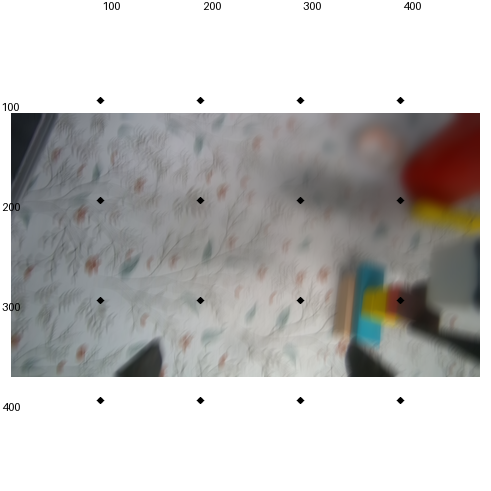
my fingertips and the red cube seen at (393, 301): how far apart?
17cm
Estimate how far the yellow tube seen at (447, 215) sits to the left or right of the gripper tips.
right: 31cm
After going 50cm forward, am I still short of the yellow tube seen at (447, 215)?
no
